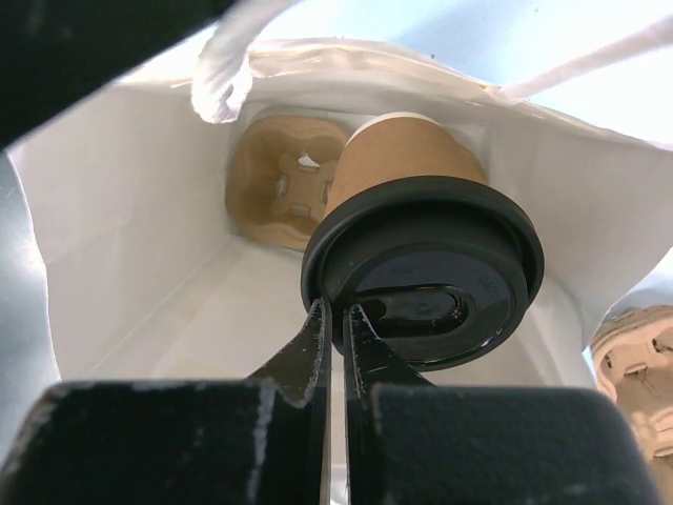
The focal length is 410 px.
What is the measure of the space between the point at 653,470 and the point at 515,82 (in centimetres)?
40.7

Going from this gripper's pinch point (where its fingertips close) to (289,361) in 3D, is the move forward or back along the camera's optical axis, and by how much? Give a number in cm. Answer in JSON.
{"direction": "back", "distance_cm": 6.4}

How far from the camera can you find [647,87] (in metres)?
0.333

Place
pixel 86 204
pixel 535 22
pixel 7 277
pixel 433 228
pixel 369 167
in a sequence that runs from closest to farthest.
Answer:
pixel 433 228 < pixel 369 167 < pixel 86 204 < pixel 535 22 < pixel 7 277

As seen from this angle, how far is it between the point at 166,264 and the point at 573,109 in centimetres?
34.2

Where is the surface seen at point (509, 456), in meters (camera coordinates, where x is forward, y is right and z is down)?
(0.031, 0.013, 0.015)

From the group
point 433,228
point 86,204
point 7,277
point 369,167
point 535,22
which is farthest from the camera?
point 7,277

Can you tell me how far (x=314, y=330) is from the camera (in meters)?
0.105

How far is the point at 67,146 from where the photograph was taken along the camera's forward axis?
180mm

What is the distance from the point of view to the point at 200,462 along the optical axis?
3.0 centimetres

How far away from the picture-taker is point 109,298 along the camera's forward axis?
0.207 metres

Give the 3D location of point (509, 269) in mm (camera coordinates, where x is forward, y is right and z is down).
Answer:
(132, 54, 5)

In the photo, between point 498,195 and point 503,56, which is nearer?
point 498,195

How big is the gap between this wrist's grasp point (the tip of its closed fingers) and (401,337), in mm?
27

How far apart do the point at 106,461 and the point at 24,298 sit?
1.659 feet

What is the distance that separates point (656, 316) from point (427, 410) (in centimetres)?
40.1

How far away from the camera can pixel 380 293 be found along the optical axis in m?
0.141

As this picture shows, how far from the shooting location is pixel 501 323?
5.85 inches

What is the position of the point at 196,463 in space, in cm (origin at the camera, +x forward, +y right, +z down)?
(3.0, -1.1, 1.6)

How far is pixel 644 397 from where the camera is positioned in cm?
37.4

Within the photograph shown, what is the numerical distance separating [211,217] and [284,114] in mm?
107

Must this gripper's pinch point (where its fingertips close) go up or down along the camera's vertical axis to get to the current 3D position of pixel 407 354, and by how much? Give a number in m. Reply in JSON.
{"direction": "down", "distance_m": 0.022}

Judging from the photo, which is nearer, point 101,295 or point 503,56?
point 101,295

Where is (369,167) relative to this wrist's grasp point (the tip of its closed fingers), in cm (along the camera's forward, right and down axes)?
(0.3, 1.2, -4.9)

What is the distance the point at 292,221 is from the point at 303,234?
21mm

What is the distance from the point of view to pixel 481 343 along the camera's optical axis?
157 millimetres
